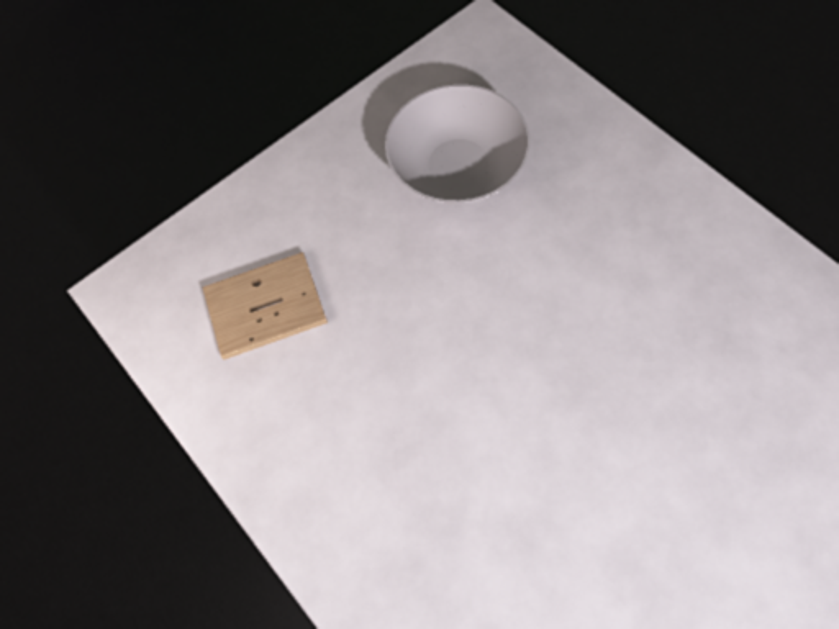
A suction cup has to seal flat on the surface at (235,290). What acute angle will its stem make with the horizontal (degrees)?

90

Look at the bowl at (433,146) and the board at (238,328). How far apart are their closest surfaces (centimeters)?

13.8

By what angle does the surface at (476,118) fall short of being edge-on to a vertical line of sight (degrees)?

46

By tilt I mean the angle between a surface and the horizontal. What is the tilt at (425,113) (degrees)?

53

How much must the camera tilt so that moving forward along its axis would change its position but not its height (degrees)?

65

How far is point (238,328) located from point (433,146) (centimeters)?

32.5

